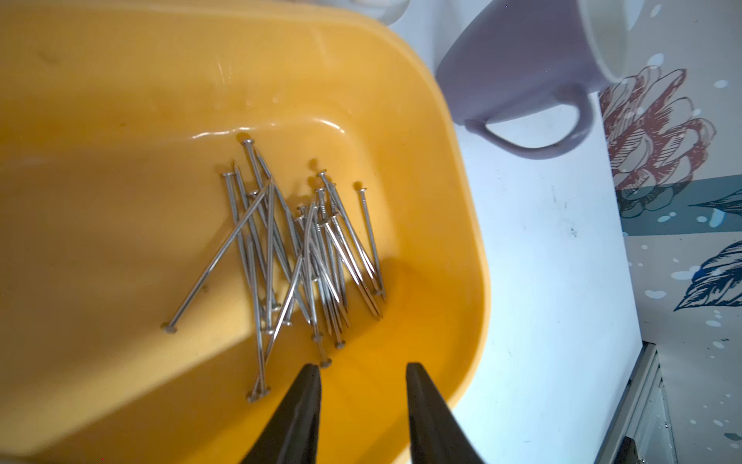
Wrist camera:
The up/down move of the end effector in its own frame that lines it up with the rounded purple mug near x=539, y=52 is 10.5 cm up.
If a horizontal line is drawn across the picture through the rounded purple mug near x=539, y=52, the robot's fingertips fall below it.
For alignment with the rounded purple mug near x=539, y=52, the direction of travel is right.
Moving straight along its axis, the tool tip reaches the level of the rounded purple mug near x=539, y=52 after 11.7 cm.
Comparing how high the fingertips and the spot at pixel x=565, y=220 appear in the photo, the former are lower.
